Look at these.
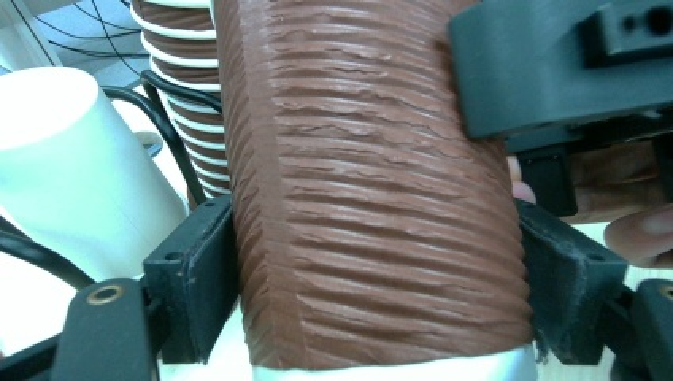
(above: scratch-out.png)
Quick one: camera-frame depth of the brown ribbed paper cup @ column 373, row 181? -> 0.059 m
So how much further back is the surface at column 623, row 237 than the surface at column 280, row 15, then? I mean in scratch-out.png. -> 0.083 m
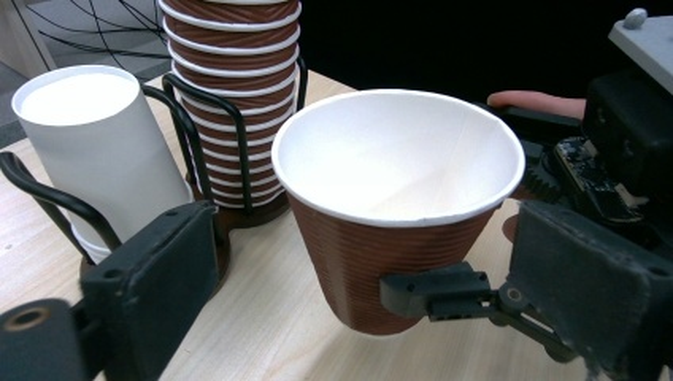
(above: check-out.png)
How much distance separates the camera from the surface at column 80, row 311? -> 0.061 m
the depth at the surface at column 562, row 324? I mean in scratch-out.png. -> 0.070 m
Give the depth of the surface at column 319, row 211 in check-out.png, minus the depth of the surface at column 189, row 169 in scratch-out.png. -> -0.065 m
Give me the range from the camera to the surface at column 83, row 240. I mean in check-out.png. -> 0.211 m
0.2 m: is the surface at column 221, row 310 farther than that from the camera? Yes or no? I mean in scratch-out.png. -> no
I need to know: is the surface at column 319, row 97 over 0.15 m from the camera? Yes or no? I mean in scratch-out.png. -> no
